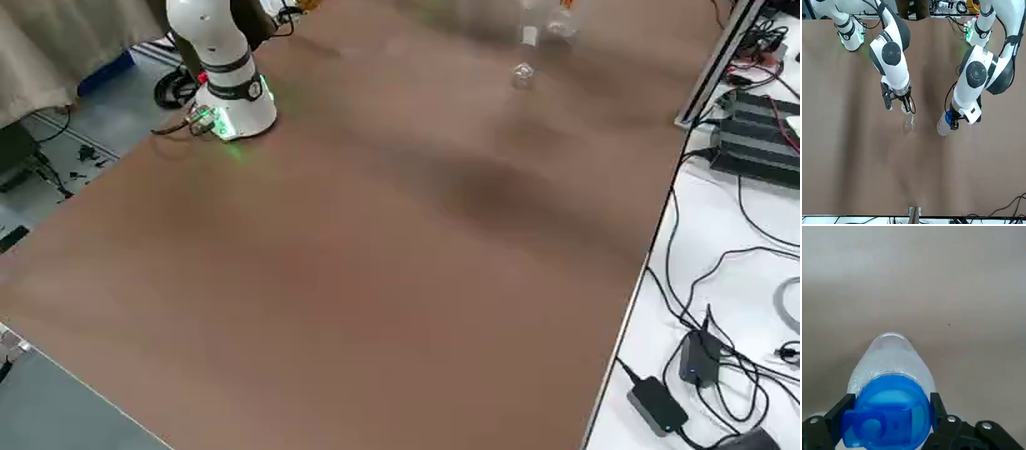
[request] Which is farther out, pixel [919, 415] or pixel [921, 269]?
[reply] Pixel [921, 269]
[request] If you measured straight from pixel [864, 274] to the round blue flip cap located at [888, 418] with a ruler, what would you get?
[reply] 31.5cm
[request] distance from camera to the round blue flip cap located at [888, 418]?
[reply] 12.5cm
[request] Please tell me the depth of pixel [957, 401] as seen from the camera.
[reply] 42.2cm
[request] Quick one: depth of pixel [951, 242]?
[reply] 36.4cm
